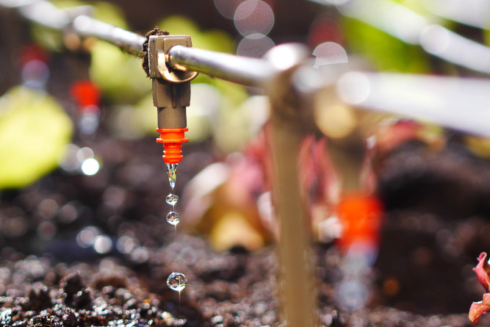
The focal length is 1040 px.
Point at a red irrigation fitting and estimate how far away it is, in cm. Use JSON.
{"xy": [358, 220], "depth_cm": 26.0}
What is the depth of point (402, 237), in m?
0.403
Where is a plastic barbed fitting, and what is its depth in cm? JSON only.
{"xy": [169, 93], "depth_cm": 23.4}
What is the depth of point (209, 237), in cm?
39.8
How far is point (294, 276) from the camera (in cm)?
20.6
